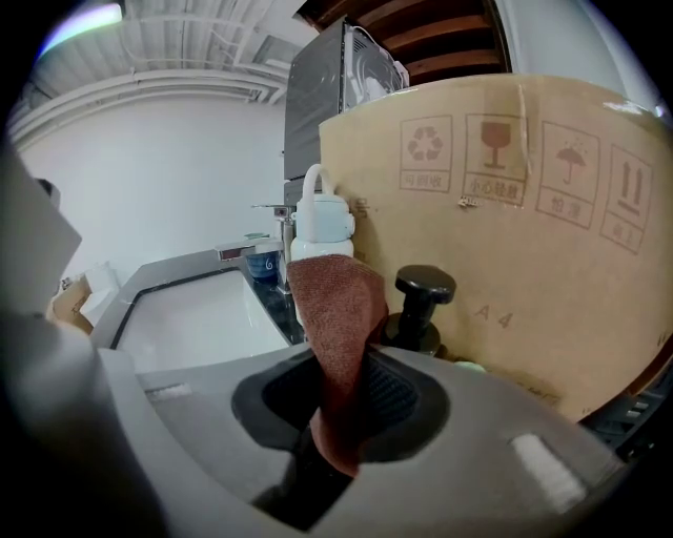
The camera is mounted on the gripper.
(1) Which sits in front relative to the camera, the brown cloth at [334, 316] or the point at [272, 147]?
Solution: brown cloth at [334, 316]
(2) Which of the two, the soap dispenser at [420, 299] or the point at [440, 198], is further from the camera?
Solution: point at [440, 198]
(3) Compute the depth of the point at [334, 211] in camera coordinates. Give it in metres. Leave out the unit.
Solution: 0.178
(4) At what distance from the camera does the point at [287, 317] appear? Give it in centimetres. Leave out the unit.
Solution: 25.2
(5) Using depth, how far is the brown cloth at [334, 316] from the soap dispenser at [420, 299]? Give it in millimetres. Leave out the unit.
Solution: 53
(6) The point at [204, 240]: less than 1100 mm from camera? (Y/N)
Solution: N
